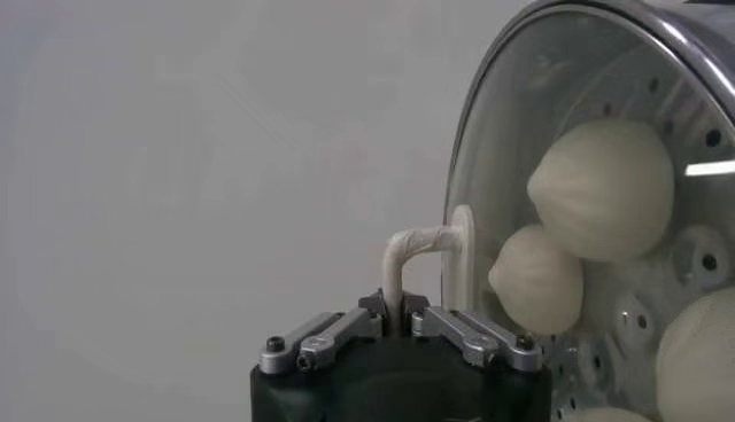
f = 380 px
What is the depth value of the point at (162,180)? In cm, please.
Maybe 45.4 centimetres.
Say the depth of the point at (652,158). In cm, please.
Roughly 18.1 centimetres from the viewpoint.
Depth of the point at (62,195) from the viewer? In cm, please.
It's about 44.0 centimetres away.
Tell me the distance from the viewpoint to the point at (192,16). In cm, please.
Its depth is about 43.5 centimetres.
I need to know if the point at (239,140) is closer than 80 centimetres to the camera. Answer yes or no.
yes
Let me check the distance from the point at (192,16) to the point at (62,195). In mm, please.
About 259 millimetres.
